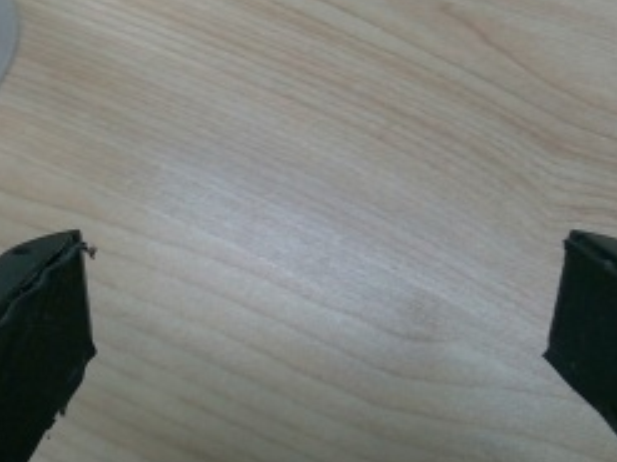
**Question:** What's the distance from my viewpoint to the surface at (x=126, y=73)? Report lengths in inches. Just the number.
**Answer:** 6.3

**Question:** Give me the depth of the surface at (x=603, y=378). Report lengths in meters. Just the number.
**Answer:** 0.085

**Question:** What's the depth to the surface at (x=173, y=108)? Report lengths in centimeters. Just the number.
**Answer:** 15.9

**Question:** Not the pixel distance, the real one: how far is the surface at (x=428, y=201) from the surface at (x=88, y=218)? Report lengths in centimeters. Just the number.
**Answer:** 9.7

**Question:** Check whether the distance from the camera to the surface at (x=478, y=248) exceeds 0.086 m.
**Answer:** Yes

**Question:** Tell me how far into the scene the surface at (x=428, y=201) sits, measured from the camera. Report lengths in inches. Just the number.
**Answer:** 6.1

